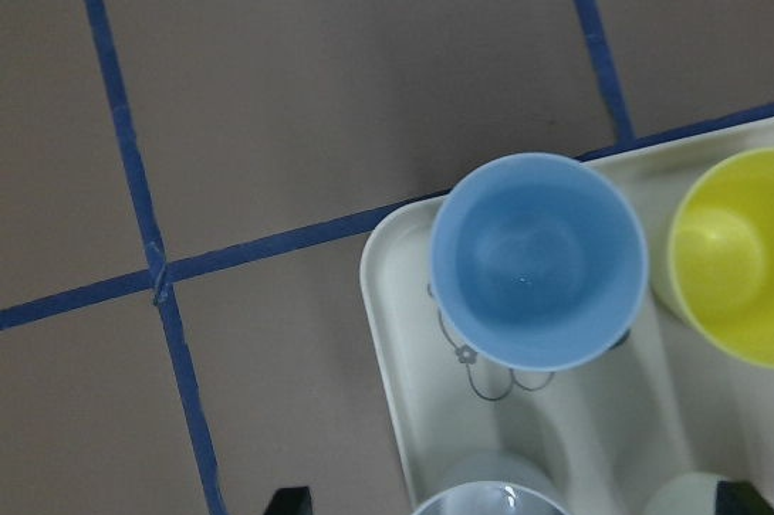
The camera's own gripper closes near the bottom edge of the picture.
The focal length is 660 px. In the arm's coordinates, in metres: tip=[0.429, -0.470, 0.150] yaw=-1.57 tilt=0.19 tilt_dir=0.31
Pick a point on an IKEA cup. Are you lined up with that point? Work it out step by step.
IKEA cup: pixel (537, 247)
Spot straight below the gripper: (507, 407)
Error right in the picture ≈ 0.015 m
Error up in the picture ≈ 0.073 m
Picture right, in the arm's axes = (cos(yaw), sin(yaw)) = (cos(-1.57), sin(-1.57)) = (0.001, -1.000)
Picture up, in the arm's axes = (-sin(yaw), cos(yaw)) = (1.000, 0.001)
Move = error right × picture right + error up × picture up = 0.015 × (0.001, -1.000) + 0.073 × (1.000, 0.001) = (0.073, -0.015) m
Target = tip + move = (0.429, -0.470) + (0.073, -0.015) = (0.502, -0.485) m
Length of the move = √(0.073² + (-0.015)²) = 0.075 m
Lined up (within 0.02 m)? 0.075 ≥ 0.02, so no
